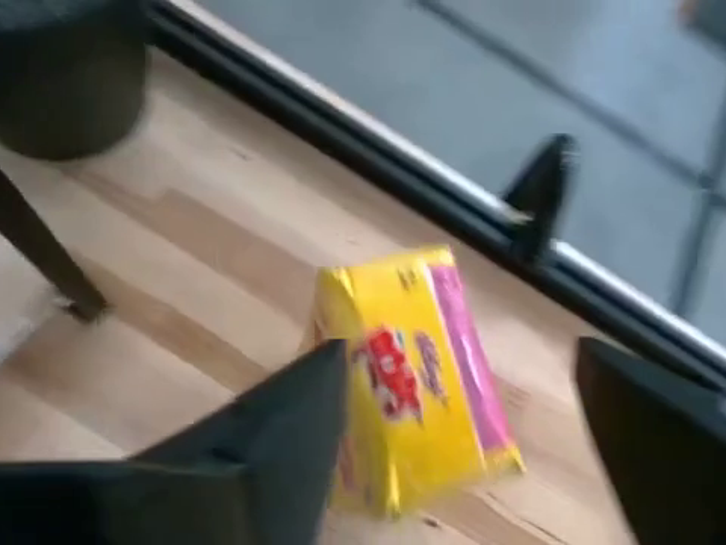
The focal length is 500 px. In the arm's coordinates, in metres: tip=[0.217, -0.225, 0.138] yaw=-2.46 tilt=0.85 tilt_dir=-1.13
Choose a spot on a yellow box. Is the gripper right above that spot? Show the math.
Yellow box: at (410, 377)
Where the gripper would land: (436, 386)
Error right in the picture: about -0.007 m
Error up in the picture: about 0.001 m
Picture right, in the arm's axes = (cos(yaw), sin(yaw)) = (cos(-2.46), sin(-2.46)) = (-0.777, -0.630)
Picture up, in the arm's axes = (-sin(yaw), cos(yaw)) = (0.630, -0.777)
Move = error right * picture right + error up * picture up = -0.007 * (-0.777, -0.630) + 0.001 * (0.630, -0.777) = (0.006, 0.004) m
Goal = tip + move = (0.217, -0.225) + (0.006, 0.004) = (0.223, -0.221) m
Length of the move = sqrt(0.006^2 + 0.004^2) = 0.007 m
Lined up (within 0.02 m)? 0.007 < 0.02, so yes
